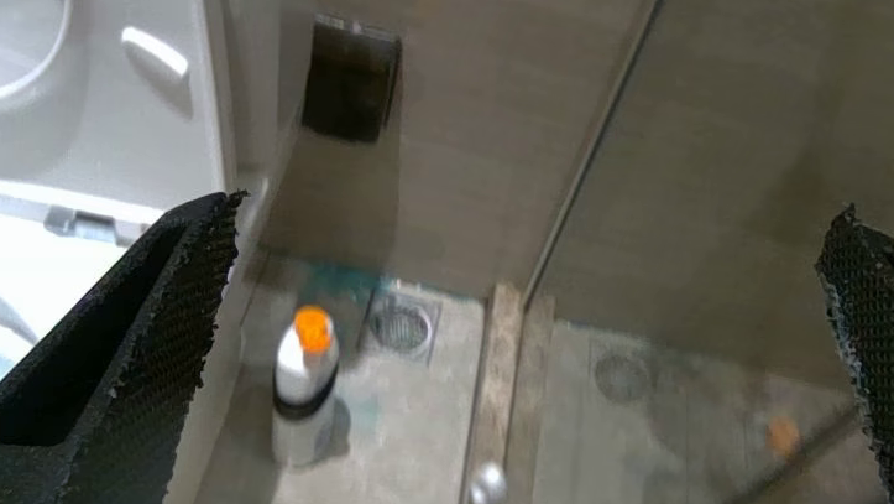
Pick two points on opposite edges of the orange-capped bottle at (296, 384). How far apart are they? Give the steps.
True size ≈ 6.2 cm
Edge pixels: (273, 383), (332, 388)
Size in pixels = √((332 − 273)² + (388 − 383)²) = 59 px
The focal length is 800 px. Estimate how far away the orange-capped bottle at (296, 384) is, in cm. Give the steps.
Depth = focal length × true size ÷ size in pixels = 800 × 6.2 ÷ 59 = 84.1 cm
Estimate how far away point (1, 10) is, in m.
0.51
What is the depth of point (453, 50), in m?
0.83
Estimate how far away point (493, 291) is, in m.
1.12
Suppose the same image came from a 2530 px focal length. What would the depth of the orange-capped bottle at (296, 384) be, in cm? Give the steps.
Depth = focal length × true size ÷ size in pixels = 2530 × 6.2 ÷ 59 = 265.9 cm
